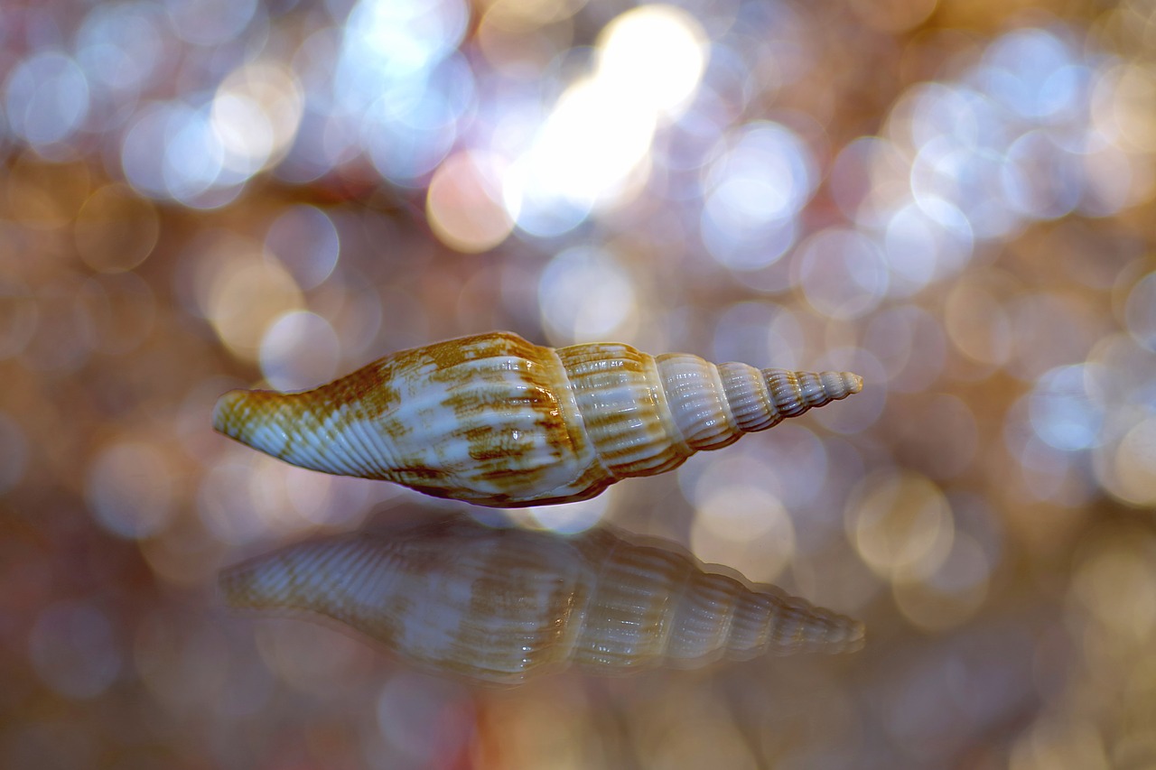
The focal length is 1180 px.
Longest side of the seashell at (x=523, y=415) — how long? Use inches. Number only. 1.0
